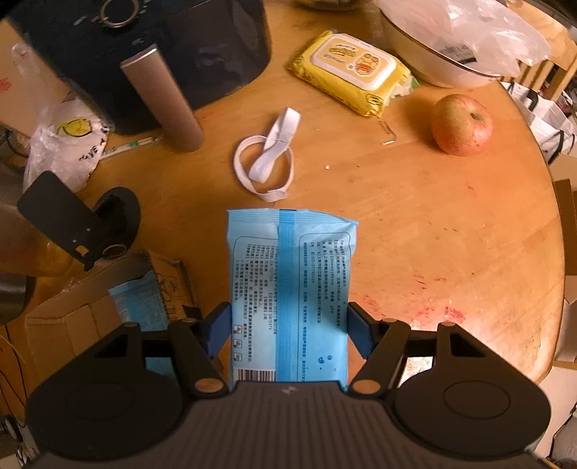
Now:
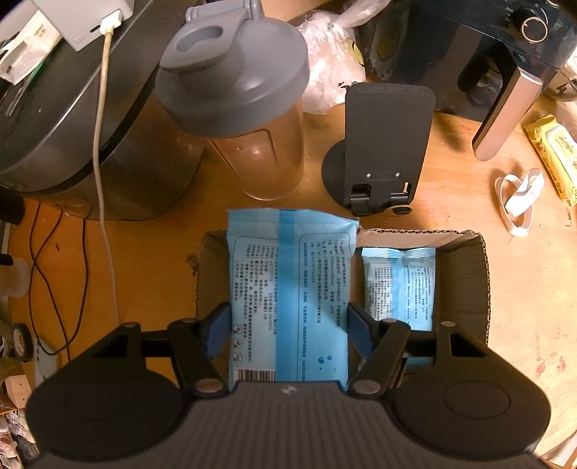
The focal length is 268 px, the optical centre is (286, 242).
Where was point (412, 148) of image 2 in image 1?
[74, 210]
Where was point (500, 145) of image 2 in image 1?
[192, 127]
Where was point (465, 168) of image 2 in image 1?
[197, 163]
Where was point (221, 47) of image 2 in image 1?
out of view
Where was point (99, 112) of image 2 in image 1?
out of view
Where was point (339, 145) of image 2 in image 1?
[95, 207]
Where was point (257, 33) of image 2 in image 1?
out of view
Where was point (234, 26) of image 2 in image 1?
out of view
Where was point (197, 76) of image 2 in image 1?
out of view
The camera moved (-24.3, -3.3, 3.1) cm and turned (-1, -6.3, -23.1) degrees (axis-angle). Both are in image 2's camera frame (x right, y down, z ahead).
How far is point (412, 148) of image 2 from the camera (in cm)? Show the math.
In image 1: (74, 210)
Lens distortion: too large to triangulate
Estimated depth ≈ 17.7 cm
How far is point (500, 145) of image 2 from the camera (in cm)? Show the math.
In image 1: (192, 127)
Lens distortion: too large to triangulate
Estimated depth ≈ 20.3 cm
